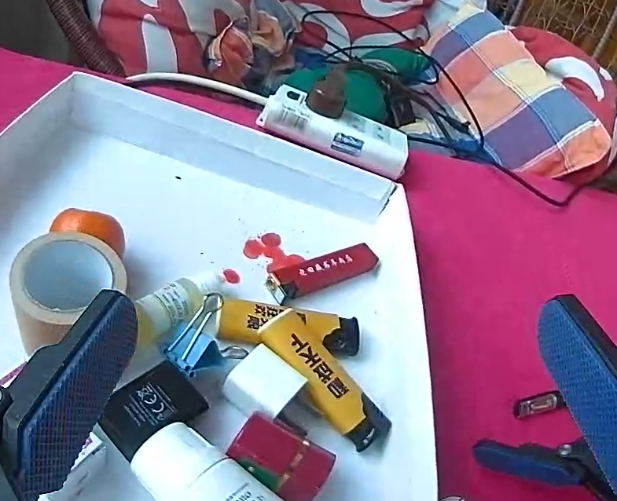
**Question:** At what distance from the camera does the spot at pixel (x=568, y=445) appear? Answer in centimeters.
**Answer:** 20.9 cm

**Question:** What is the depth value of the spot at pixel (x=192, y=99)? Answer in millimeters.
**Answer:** 401 mm

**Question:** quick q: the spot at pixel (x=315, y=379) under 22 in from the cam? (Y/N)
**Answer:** Y

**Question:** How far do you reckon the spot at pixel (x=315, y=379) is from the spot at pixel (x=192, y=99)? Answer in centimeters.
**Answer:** 27.8 cm

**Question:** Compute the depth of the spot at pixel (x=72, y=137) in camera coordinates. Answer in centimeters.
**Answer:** 30.9 cm

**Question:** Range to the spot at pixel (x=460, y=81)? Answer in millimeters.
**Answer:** 648 mm

